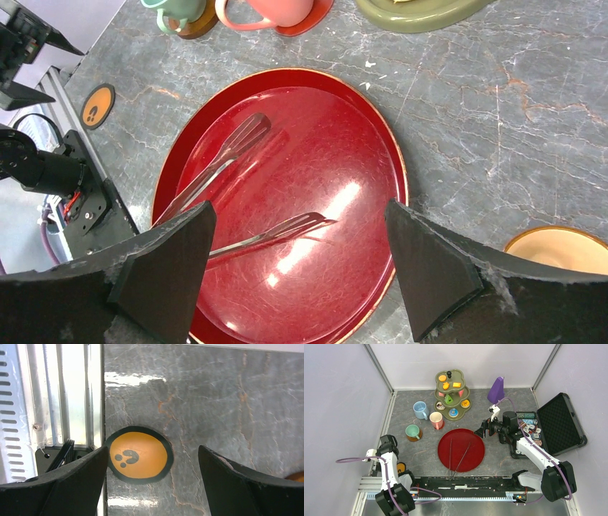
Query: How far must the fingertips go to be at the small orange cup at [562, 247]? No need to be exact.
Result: 166 mm.
